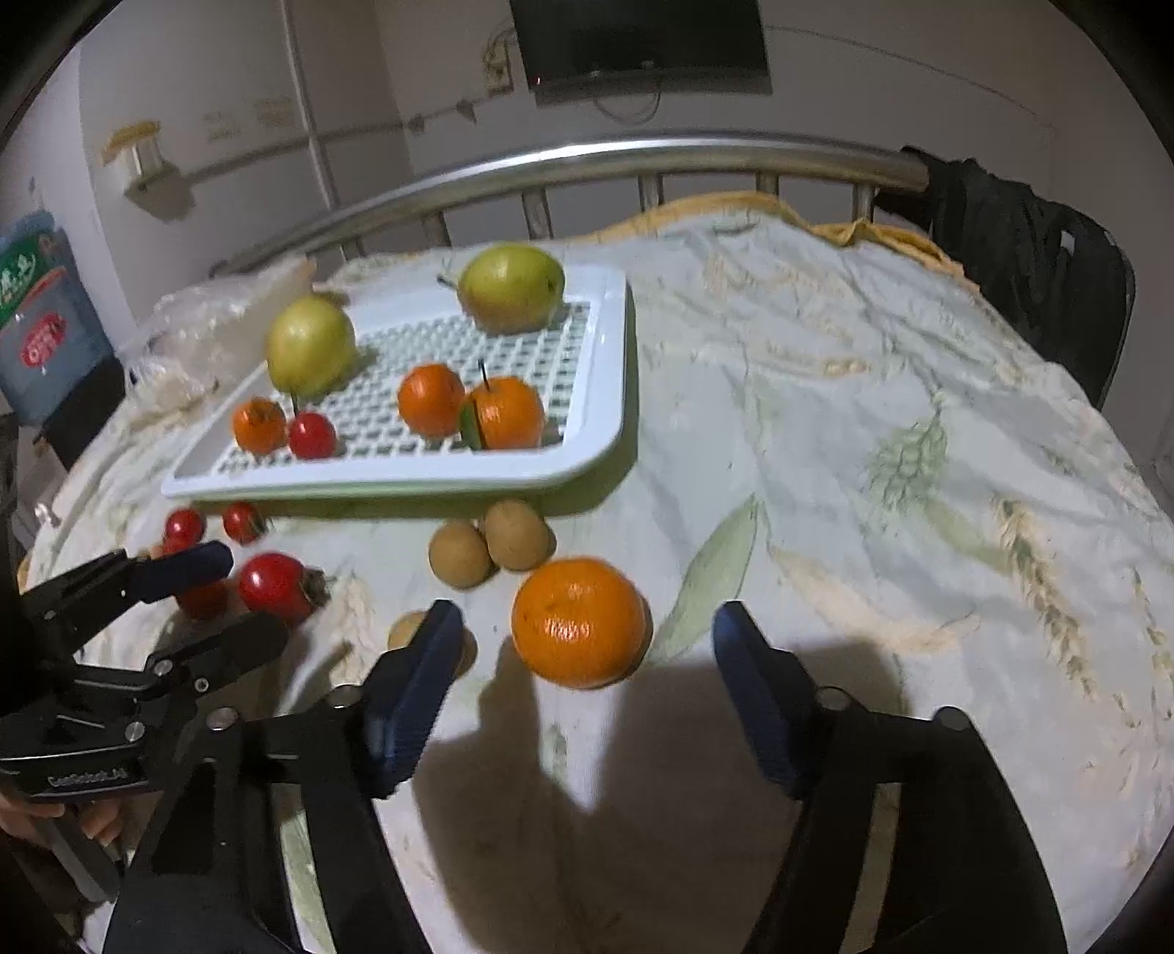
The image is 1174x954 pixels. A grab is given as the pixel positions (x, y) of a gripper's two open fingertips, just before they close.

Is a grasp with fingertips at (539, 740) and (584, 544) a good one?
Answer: Yes

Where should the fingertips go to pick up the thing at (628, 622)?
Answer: [[489, 665], [672, 599]]

